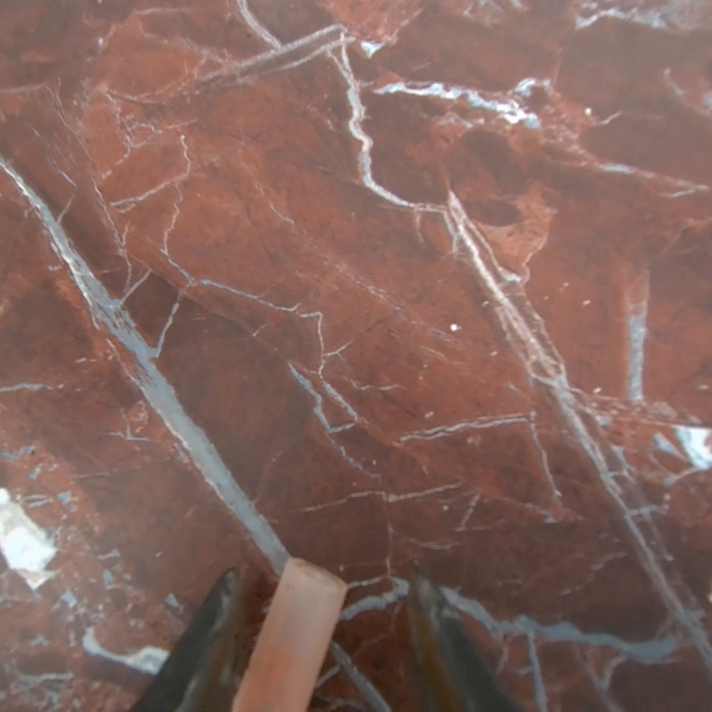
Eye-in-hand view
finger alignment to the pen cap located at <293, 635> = Left by 5 millimeters, down by 6 millimeters.
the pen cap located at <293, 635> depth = 91 millimeters.
